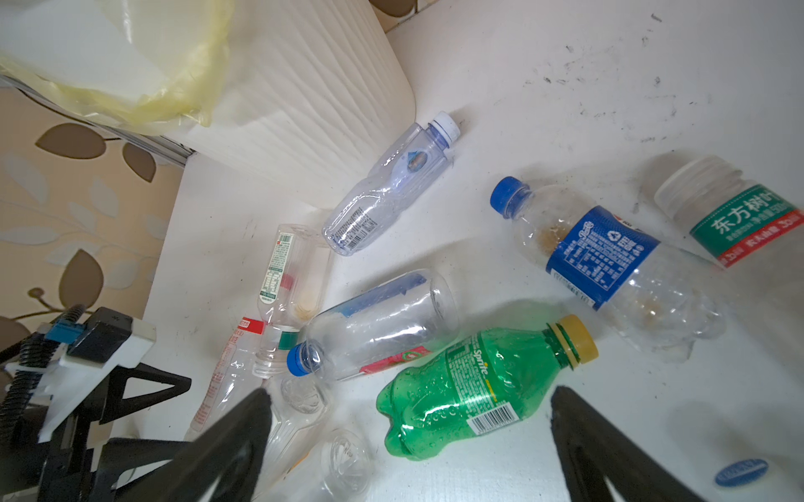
(1) The gripper should line up with the green bottle at (478, 389); which way should it move sideways?
Solution: right
(2) For the blue-labelled bottle at (646, 283) to end up horizontally centred in the image, which way sideways does it need to move?
Solution: left
(3) In the image, does the green bottle at (478, 389) appear up or down from the blue-labelled bottle at (646, 283)?
Solution: down
(4) Is a 16cm forward movement of the gripper going to overshoot the green bottle at (478, 389) with the fingertips? True or false?
Solution: True.
